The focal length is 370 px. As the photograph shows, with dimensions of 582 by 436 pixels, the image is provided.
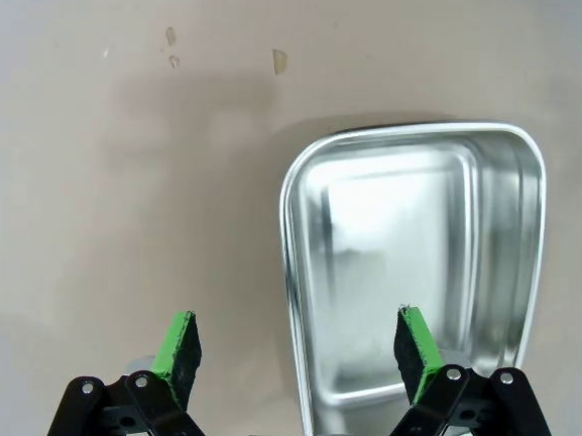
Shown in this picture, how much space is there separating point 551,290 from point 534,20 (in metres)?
0.189

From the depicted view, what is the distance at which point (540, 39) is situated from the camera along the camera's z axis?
176 millimetres

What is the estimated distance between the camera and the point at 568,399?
10.18 inches

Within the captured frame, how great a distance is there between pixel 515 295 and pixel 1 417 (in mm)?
420

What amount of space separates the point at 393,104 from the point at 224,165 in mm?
94

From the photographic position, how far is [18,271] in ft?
0.612

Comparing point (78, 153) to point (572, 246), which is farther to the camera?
point (572, 246)

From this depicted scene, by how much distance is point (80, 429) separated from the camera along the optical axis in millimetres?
70

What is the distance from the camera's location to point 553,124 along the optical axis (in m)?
0.190

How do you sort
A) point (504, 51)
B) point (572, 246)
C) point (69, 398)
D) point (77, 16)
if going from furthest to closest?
point (572, 246), point (504, 51), point (77, 16), point (69, 398)

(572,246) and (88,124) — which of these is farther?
(572,246)

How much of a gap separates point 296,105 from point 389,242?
9.0 cm

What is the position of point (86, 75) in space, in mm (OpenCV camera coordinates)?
(-109, -76, 164)

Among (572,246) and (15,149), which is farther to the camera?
(572,246)

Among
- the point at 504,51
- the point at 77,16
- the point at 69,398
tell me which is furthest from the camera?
the point at 504,51

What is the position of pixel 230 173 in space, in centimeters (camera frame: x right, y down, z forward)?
(-3.1, -2.3, 18.3)

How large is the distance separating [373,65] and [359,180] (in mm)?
61

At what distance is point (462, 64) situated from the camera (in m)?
0.177

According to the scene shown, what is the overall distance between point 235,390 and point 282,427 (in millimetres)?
48

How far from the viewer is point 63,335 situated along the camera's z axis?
0.199 meters

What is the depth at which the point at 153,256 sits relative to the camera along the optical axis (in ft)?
0.627

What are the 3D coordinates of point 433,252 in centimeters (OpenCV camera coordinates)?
(8.3, 2.0, 20.2)

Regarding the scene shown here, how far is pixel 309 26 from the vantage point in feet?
0.552
